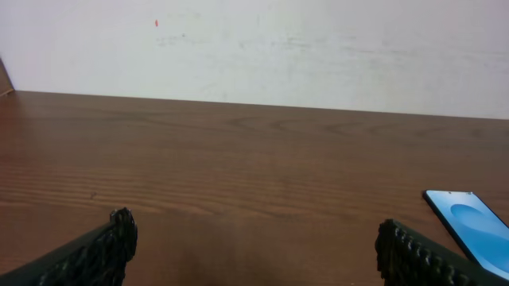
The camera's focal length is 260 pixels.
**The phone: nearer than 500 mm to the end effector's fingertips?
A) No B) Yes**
B

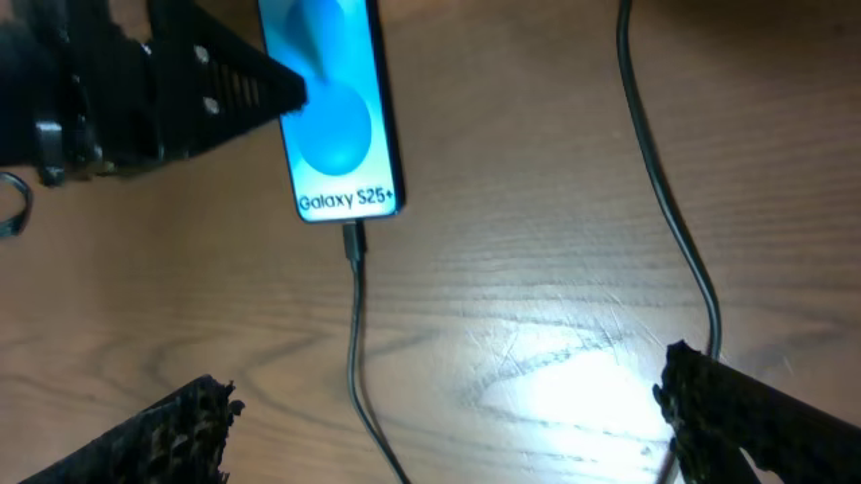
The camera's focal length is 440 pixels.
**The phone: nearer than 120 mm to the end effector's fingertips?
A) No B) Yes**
A

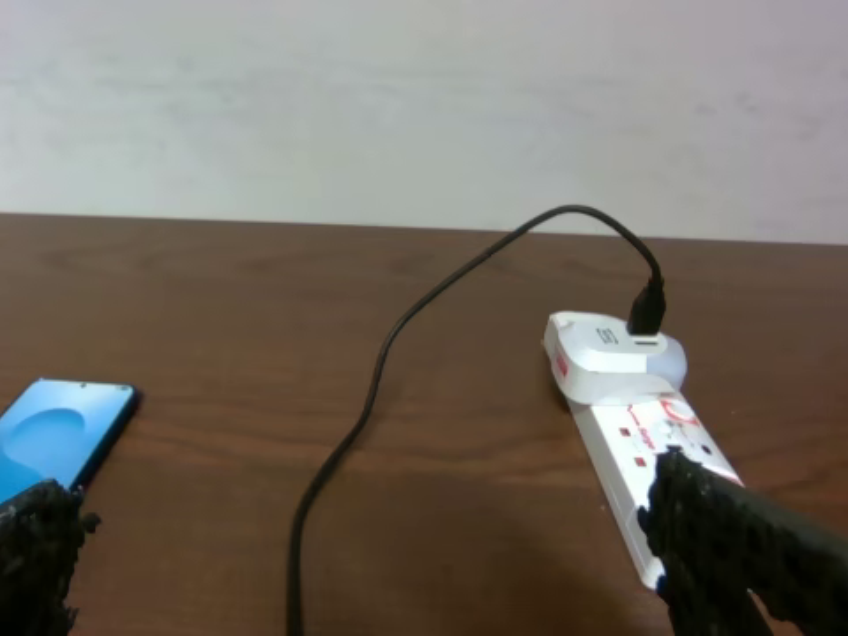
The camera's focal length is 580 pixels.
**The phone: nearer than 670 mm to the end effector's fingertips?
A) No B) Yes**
B

